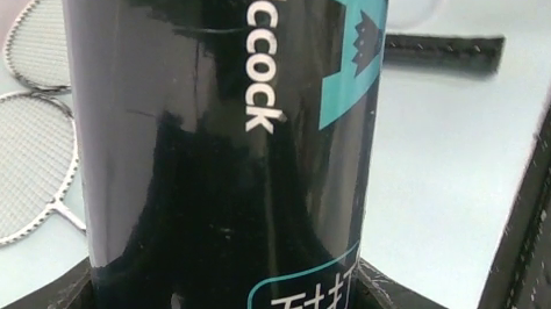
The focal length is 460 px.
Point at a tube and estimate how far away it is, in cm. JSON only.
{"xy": [226, 36], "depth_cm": 7.1}
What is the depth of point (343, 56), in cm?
7.8
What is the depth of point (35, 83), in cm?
61.7
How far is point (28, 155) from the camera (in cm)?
57.0
